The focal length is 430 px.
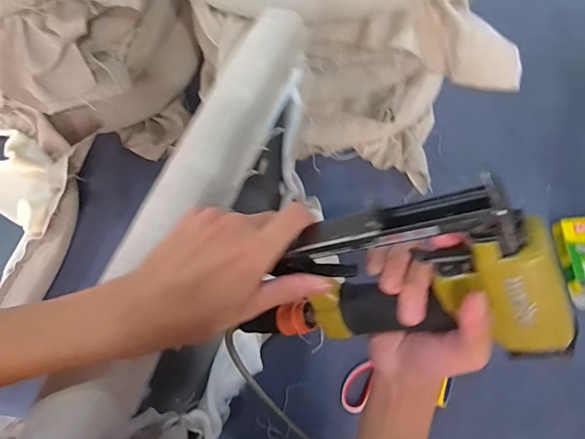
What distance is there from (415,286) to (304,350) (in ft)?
1.644

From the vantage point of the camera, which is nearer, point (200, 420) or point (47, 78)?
point (200, 420)

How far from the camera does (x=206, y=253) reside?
274 millimetres

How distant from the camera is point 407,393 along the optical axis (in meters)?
0.321

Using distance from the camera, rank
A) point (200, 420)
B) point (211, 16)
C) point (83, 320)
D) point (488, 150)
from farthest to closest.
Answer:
point (488, 150) > point (211, 16) > point (200, 420) > point (83, 320)

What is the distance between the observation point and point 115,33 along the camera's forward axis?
2.577ft

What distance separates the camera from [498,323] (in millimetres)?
262

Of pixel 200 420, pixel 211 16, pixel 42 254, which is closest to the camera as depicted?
pixel 200 420

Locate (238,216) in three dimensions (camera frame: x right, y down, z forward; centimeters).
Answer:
(-3.5, -0.1, 28.3)

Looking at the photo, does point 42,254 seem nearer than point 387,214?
No

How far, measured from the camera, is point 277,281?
0.293 meters

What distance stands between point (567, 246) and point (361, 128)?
0.430 m

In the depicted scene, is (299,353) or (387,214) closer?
(387,214)

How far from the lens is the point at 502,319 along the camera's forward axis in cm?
26.0

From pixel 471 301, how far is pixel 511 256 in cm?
3.5

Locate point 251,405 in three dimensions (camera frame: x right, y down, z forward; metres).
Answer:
(-0.070, 0.326, 0.734)

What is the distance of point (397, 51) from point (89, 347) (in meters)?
0.493

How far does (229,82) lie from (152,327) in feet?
0.828

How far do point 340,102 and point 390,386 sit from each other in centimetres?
50.7

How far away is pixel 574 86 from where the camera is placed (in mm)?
859

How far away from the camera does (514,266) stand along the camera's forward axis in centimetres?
23.4

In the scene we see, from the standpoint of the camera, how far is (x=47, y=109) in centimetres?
75.8

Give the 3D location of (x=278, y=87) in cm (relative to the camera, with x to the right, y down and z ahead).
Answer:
(-1.3, -13.6, 45.3)
